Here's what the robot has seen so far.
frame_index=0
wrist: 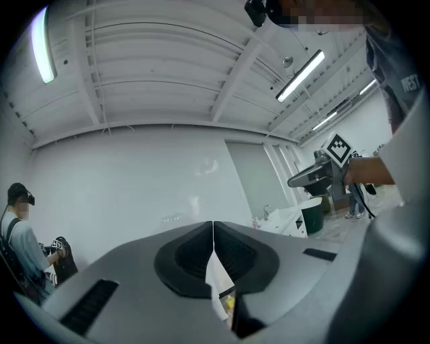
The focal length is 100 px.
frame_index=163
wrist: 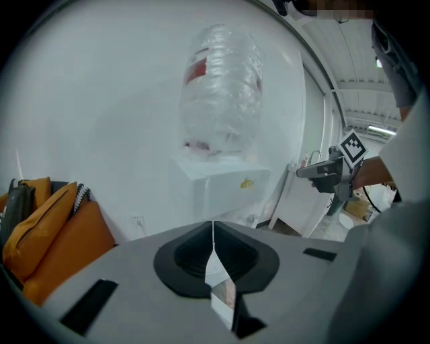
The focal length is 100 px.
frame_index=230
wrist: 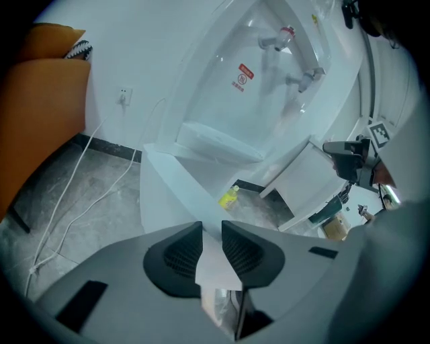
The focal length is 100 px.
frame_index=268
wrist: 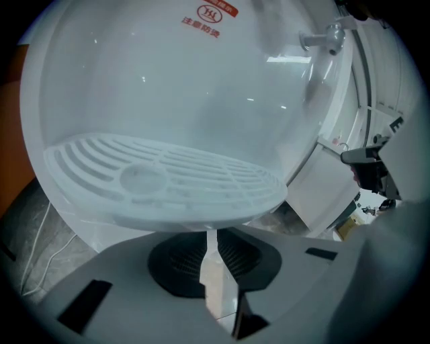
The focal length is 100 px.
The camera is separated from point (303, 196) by 2.2 feet.
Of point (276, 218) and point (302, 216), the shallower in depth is point (302, 216).
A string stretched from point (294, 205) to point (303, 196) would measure 0.4 feet.
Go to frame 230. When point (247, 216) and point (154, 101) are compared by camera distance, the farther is point (247, 216).
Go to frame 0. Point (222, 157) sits 5.7 feet from the camera.
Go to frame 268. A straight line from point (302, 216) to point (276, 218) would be 0.8 feet long.
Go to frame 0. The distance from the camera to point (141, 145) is 4.1 feet.
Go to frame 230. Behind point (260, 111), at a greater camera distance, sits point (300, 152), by 2.1 feet.
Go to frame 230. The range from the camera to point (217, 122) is 0.6 feet.
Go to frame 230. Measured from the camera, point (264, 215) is 2.8 feet away.
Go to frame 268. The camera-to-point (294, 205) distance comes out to 2.4 feet.
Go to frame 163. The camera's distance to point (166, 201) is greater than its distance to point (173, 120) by 0.4 feet.
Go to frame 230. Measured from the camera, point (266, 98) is 0.6 feet away.
